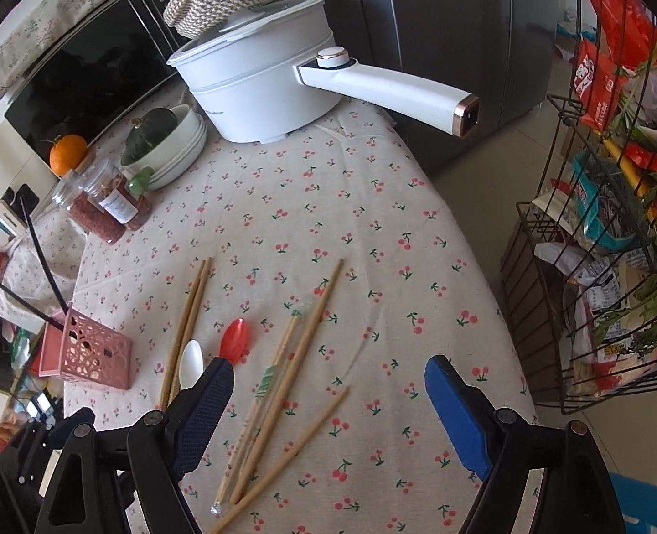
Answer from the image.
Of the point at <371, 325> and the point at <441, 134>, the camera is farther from the point at <441, 134>.
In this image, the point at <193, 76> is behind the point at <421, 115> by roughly 6.0 cm.
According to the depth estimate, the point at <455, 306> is 20.8 cm from the camera.
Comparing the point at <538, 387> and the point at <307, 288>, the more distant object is the point at <538, 387>.
